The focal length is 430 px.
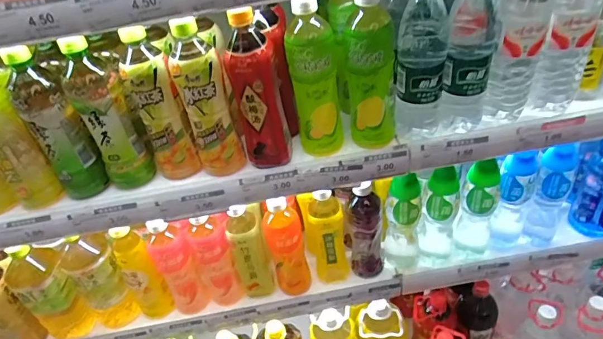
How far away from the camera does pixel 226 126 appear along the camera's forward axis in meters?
0.60

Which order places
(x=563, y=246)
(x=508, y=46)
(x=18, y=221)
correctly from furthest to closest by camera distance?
(x=563, y=246)
(x=18, y=221)
(x=508, y=46)

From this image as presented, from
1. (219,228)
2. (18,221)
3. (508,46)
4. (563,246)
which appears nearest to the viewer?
(508,46)

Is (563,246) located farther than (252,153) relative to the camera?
Yes

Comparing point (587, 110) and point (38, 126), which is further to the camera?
point (587, 110)

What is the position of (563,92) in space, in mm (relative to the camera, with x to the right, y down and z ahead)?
(379, -110, 629)

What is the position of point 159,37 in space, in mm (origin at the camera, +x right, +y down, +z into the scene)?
(-194, -179, 607)

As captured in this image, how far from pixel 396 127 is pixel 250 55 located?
10.17 inches

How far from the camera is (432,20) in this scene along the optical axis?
1.850 ft

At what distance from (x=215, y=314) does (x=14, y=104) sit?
486 mm

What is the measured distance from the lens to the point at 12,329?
764mm

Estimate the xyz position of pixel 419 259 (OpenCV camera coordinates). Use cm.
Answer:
(23.4, 17.9, 85.3)

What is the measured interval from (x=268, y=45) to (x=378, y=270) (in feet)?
1.56

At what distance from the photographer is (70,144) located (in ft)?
1.96

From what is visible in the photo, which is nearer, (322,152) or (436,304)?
(322,152)

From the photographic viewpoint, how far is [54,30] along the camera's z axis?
18.36 inches

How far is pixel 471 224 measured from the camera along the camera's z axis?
2.730 ft

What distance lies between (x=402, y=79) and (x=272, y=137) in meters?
0.19

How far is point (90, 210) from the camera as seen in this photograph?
2.054 feet

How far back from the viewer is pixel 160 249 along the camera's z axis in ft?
2.38

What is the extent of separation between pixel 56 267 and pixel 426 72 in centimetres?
67.4

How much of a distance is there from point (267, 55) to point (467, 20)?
253 mm

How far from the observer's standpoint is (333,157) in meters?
0.63
